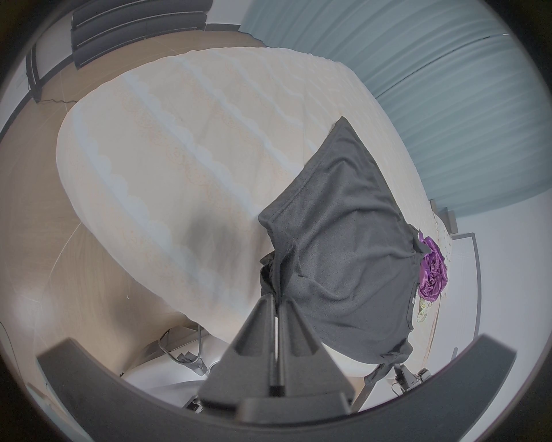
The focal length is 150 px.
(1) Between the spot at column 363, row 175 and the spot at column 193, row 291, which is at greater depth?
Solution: The spot at column 363, row 175 is further.
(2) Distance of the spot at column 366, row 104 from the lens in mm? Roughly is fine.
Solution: About 529 mm.
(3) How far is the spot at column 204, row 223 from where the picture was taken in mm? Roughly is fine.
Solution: Close to 121 mm.
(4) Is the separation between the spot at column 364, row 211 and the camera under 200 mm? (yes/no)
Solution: No.
